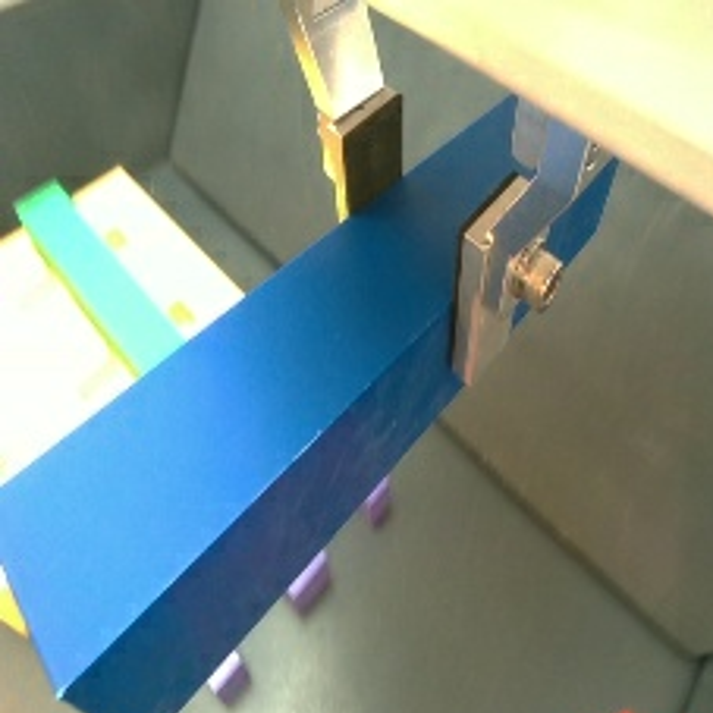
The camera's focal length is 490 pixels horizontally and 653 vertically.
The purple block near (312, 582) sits 13.3 in from the camera.
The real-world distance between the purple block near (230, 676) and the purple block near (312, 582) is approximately 2.6 in.
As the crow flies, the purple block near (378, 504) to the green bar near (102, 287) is 9.7 in.
